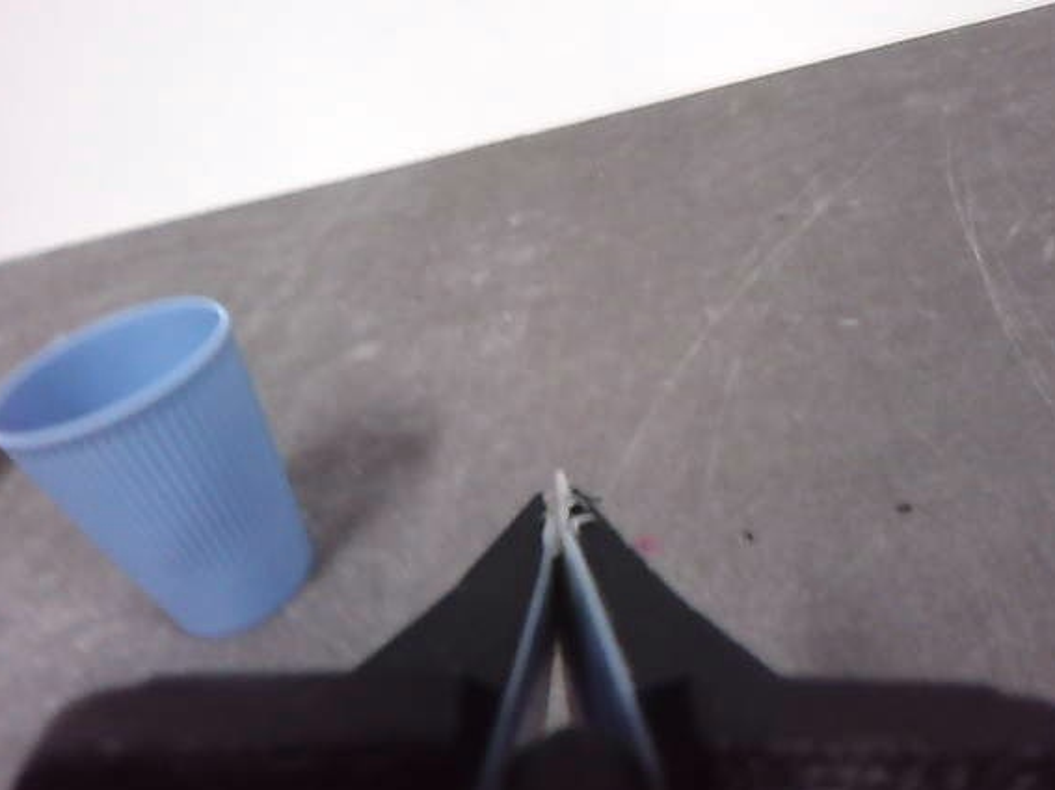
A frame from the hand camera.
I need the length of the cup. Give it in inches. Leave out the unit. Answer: 4.9
